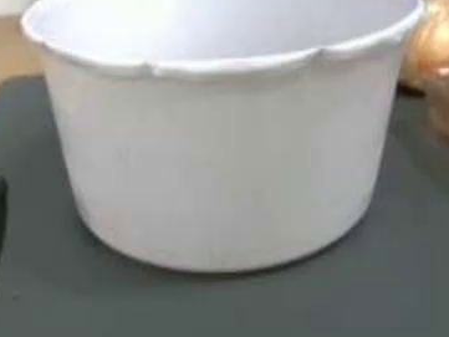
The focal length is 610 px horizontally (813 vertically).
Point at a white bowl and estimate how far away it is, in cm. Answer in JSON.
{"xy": [223, 106], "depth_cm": 27.9}
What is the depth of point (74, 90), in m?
0.298
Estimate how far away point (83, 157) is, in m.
0.318
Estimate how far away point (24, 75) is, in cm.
61.5
